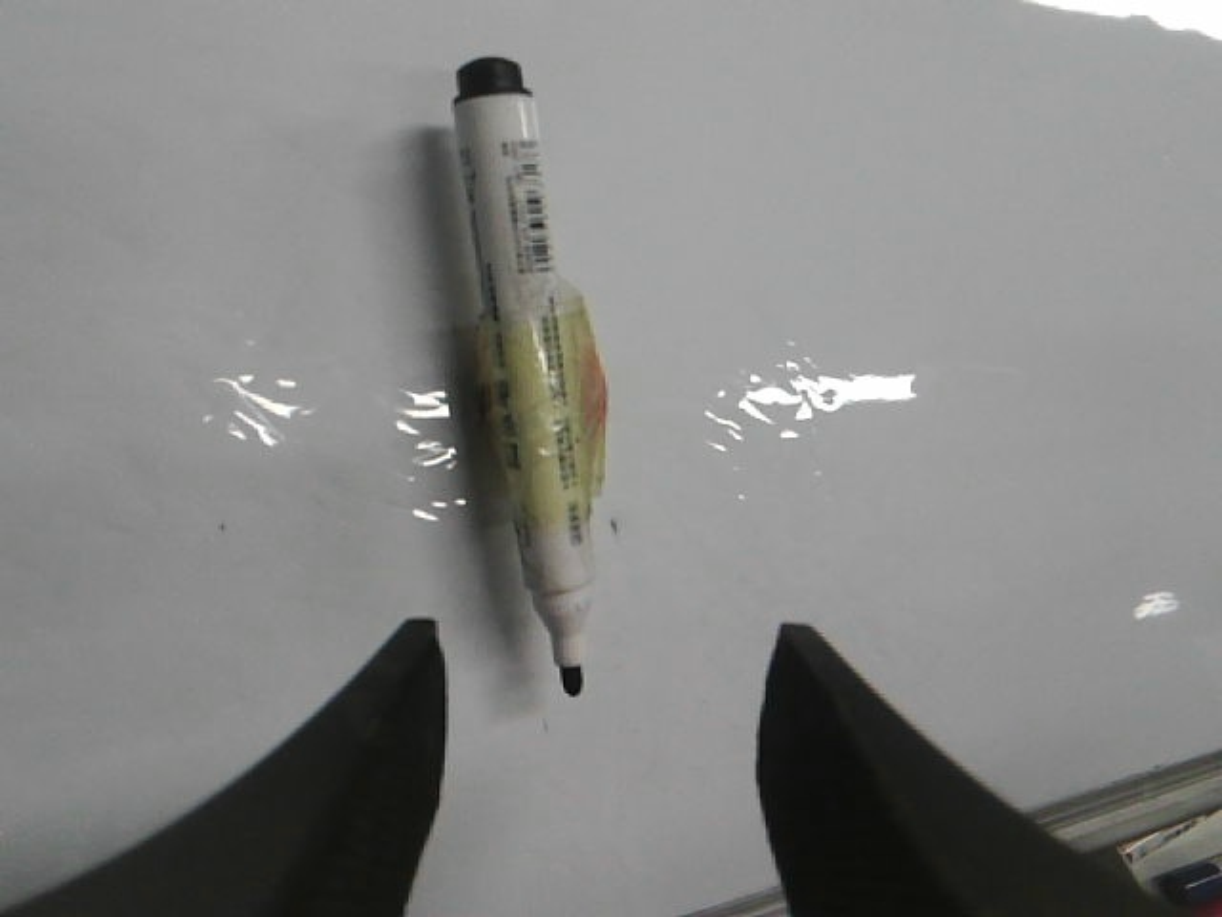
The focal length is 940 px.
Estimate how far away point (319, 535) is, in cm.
18.1
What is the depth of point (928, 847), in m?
0.070
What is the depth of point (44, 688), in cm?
16.4
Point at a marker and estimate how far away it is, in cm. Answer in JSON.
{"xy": [541, 371], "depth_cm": 18.9}
